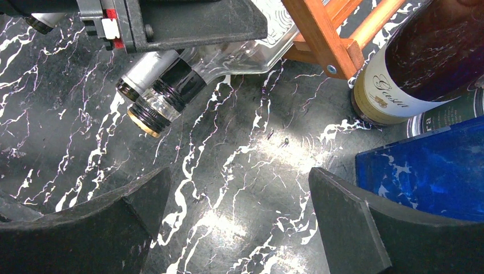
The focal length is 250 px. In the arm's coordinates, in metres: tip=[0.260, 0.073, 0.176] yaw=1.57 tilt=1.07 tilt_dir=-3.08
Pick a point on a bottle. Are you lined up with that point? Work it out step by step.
Bottle: at (419, 73)
Going straight down, the gripper lands at: (254, 180)
Error right in the image: about 0.134 m
Error up in the image: about 0.074 m
Image right, in the arm's axes = (cos(yaw), sin(yaw)) = (cos(1.57), sin(1.57)) = (0.001, 1.000)
Image up, in the arm's axes = (-sin(yaw), cos(yaw)) = (-1.000, 0.001)
Move = error right * image right + error up * image up = 0.134 * (0.001, 1.000) + 0.074 * (-1.000, 0.001) = (-0.074, 0.134) m
Target = tip + move = (0.260, 0.073) + (-0.074, 0.134) = (0.186, 0.207) m
Length of the move = sqrt((-0.074)^2 + 0.134^2) = 0.153 m
Lined up (within 0.02 m)? 0.153 >= 0.02, so no
